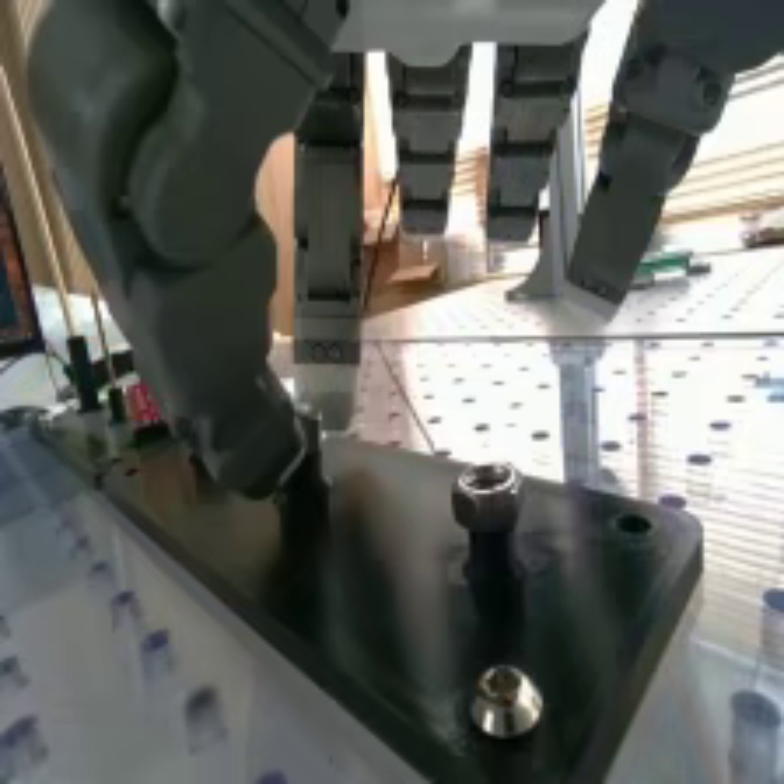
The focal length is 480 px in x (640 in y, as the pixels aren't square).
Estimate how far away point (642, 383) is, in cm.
19.9
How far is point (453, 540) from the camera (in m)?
0.107
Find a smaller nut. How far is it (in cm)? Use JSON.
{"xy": [484, 498], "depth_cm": 8.8}
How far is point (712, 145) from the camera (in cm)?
205.4
